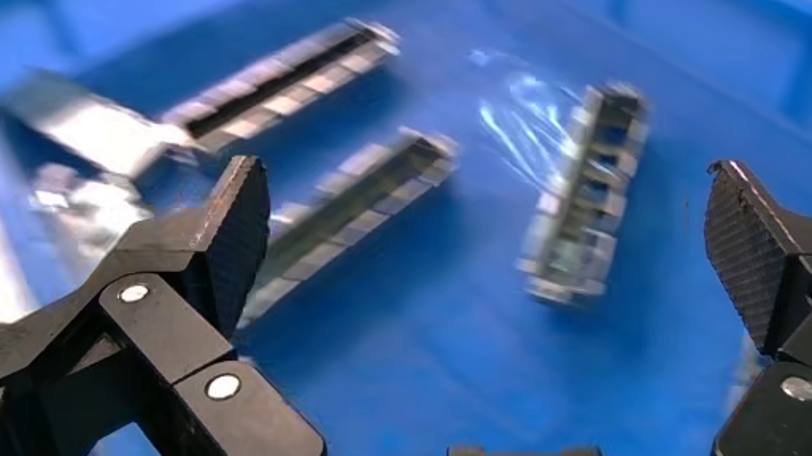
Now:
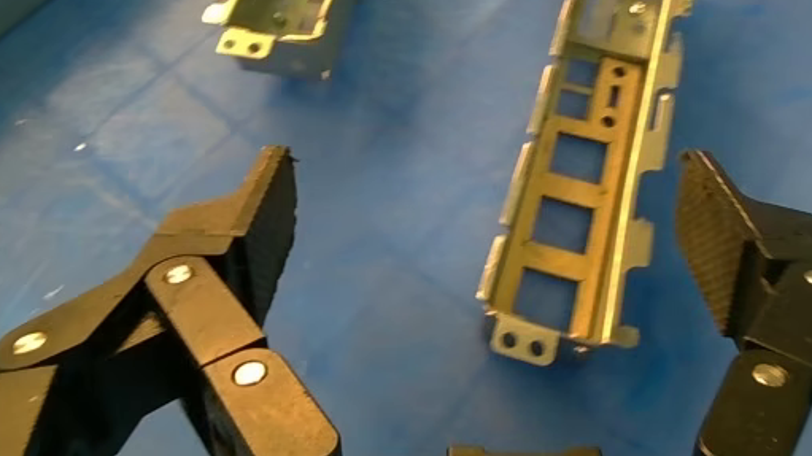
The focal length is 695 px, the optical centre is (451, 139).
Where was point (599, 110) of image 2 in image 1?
hidden
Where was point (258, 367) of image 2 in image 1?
on the gripper
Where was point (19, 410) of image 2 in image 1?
on the gripper
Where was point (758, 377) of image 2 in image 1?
on the gripper
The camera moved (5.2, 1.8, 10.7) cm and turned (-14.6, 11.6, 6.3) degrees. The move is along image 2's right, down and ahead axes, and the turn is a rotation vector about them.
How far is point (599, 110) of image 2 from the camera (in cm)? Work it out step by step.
In image 1: hidden, so can't triangulate
Depth by eye ≈ 23.9 cm
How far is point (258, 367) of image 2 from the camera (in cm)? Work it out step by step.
In image 1: it moves with the camera, so can't triangulate
Depth by eye ≈ 8.5 cm
